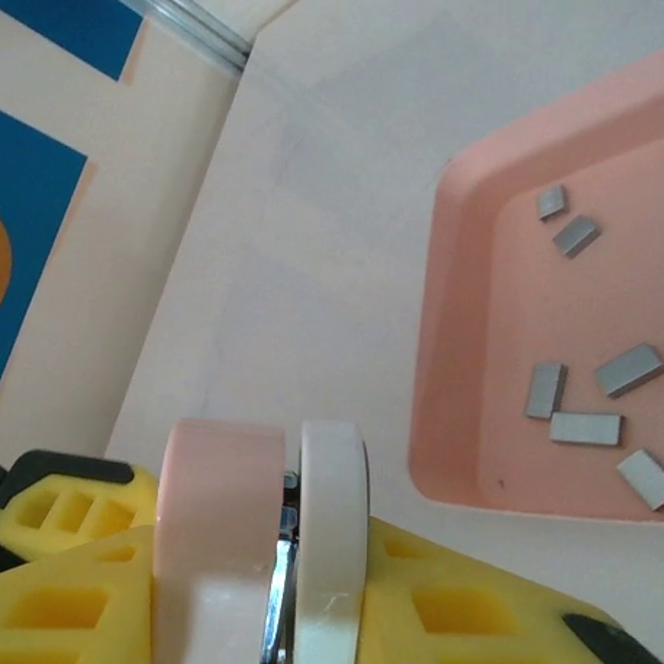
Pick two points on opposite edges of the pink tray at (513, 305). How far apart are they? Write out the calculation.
Physical span ≈ 18.2 cm
Edge pixels: (561, 99), (561, 513)
Apparent span = 513 - 99 = 414 px
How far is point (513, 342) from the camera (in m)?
0.275
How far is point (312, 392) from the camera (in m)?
0.391
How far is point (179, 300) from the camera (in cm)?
65.1
